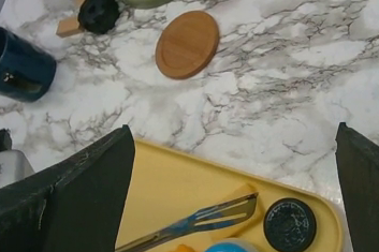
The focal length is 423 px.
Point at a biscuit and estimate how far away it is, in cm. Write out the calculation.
Pixel: (290, 226)
Opposite edges: (265, 214), (313, 238)
Span in pixels = √((313 - 265)² + (238 - 214)²) = 54 px
True span ≈ 4.7 cm
Depth = focal length · true span / span in pixels = 423 · 4.7 / 54 = 36.8 cm
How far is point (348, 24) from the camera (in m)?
0.419
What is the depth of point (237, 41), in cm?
47.9
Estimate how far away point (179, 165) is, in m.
0.447
